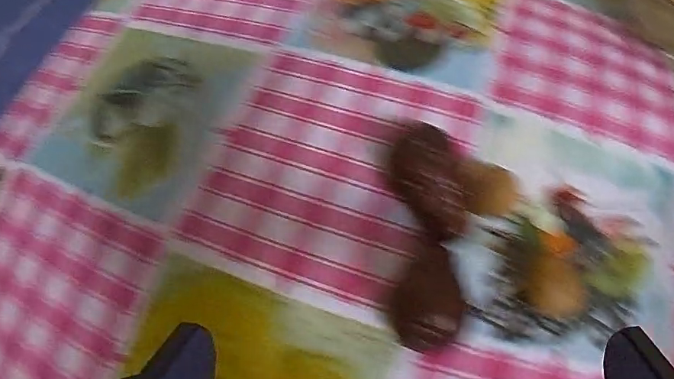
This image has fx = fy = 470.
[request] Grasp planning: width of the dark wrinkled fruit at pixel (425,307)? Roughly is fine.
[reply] 1 in.
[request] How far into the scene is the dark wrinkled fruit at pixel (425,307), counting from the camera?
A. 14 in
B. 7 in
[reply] B
